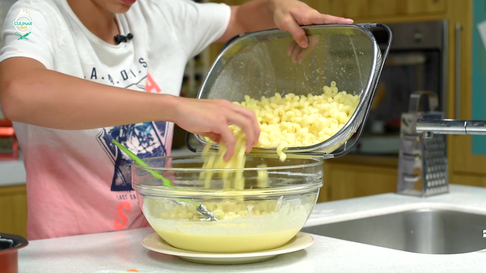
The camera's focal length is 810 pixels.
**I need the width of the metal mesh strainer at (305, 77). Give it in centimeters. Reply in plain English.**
The true width of the metal mesh strainer at (305, 77) is 21.5 cm.

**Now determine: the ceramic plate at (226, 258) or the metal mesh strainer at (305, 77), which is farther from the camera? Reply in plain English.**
Measured from the camera, the farther of the ceramic plate at (226, 258) and the metal mesh strainer at (305, 77) is the metal mesh strainer.

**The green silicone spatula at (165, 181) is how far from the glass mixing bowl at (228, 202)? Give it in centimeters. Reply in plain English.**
In the real scene, the glass mixing bowl at (228, 202) and the green silicone spatula at (165, 181) are separated by 9.5 cm, point to point.

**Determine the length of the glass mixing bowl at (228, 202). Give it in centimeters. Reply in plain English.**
The longest side of the glass mixing bowl at (228, 202) is approximately 24.4 cm.

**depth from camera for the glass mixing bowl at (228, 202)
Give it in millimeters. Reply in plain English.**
The glass mixing bowl at (228, 202) sits 1099 mm from the camera.

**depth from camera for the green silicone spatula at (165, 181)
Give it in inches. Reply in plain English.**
The z-distance from the camera to the green silicone spatula at (165, 181) is 44.3 in.

